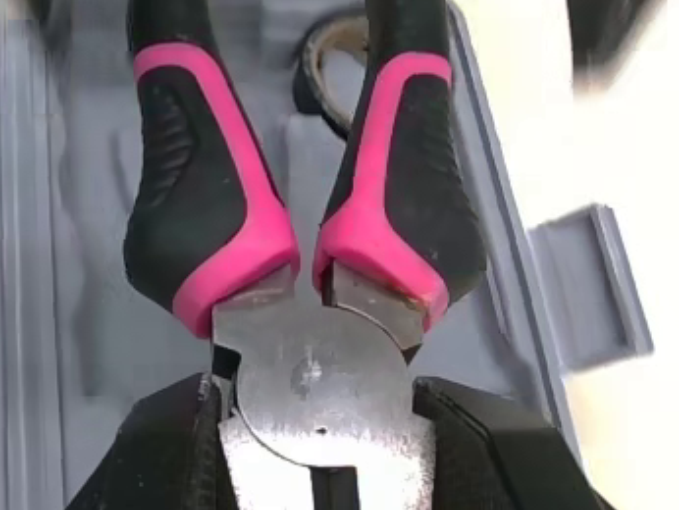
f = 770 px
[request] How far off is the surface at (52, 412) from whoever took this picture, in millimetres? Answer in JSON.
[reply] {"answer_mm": 149}
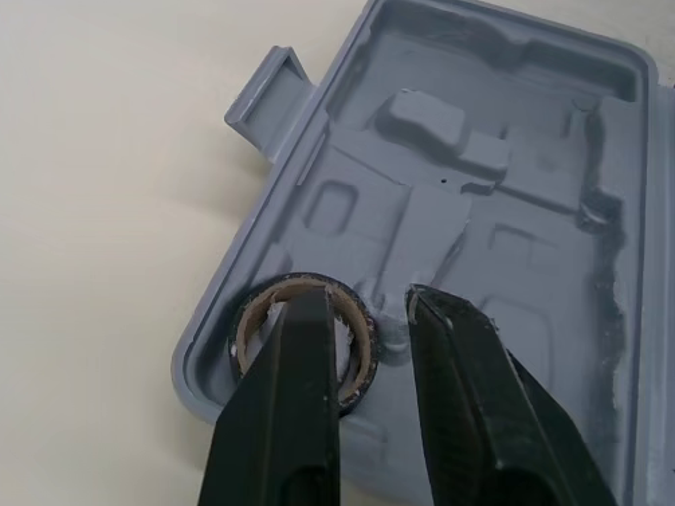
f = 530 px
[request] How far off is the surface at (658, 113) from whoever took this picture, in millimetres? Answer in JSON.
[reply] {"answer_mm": 197}
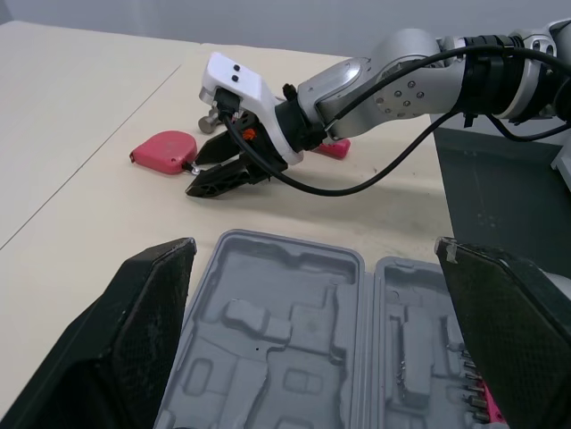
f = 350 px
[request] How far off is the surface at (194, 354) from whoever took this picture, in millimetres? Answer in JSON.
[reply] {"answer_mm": 232}
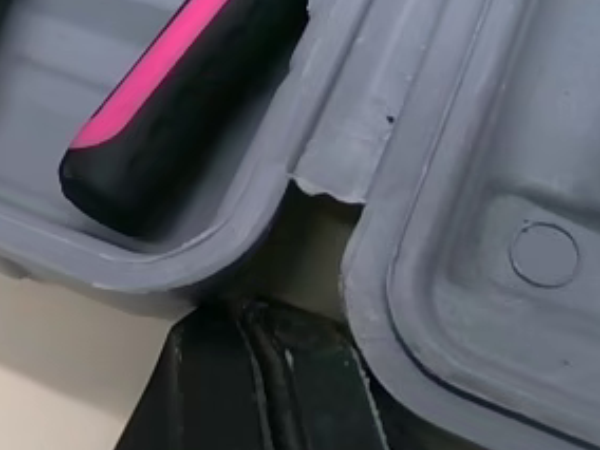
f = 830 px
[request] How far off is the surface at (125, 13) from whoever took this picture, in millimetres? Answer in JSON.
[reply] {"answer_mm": 111}
